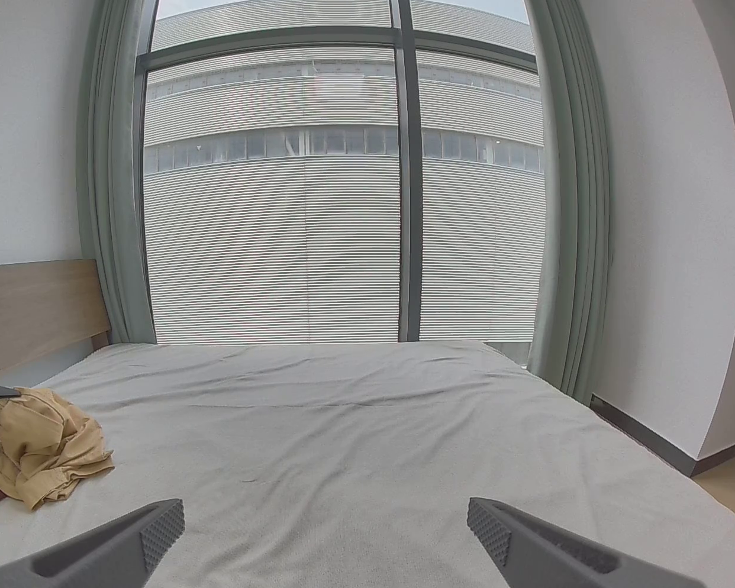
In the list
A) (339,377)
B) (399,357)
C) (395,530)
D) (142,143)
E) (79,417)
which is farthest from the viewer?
(142,143)

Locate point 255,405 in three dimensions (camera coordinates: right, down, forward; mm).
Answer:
(-302, 299, 759)

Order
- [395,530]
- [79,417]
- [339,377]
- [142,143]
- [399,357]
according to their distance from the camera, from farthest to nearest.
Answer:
[142,143], [399,357], [339,377], [79,417], [395,530]

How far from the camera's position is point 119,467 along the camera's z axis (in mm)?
430

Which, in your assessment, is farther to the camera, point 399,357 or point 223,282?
point 223,282

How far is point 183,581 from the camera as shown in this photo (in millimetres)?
237

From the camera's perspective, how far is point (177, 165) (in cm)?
141.7

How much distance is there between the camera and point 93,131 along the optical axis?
114.7cm

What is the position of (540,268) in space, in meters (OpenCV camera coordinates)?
(0.944, -0.160, 1.608)

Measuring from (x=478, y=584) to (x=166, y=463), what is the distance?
1.947ft

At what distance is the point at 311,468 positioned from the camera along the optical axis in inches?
20.20

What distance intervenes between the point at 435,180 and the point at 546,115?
0.74m

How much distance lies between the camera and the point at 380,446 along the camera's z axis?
60.0 centimetres

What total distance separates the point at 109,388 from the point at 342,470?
0.86m

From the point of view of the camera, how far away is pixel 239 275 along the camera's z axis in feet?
4.95

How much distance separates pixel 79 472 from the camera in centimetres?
36.9

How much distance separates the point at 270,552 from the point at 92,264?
166.0cm

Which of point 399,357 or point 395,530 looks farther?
point 399,357

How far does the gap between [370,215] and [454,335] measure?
0.76 metres

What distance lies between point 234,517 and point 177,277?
1425mm

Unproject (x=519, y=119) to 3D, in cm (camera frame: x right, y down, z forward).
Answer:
(84.3, -97.4, 154.6)

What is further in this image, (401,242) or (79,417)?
(401,242)

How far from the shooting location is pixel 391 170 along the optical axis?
1.59 m
